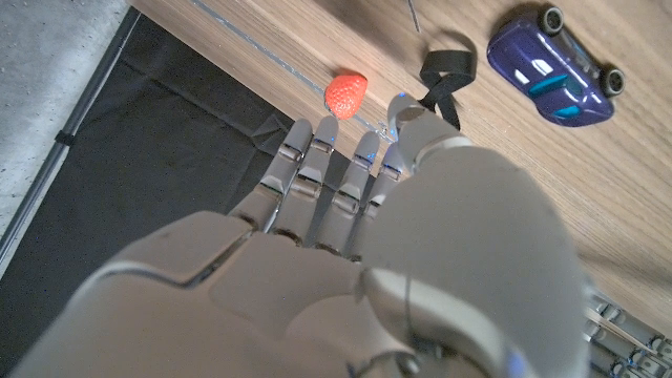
- Euclidean the point at (87, 189)–the point at (606, 139) (metres): 0.846
- can see the blue car: Yes
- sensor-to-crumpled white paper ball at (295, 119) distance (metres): Can't see any crumpled white paper ball
